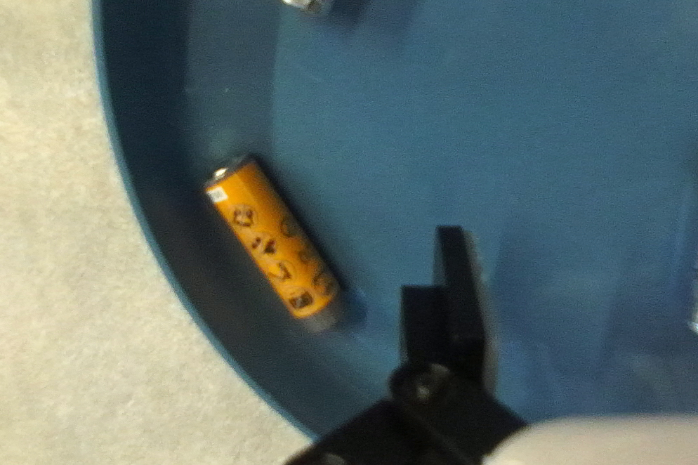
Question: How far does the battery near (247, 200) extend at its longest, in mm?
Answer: about 49 mm

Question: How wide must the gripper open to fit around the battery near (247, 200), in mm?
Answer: about 14 mm

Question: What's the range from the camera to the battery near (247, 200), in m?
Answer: about 0.177 m

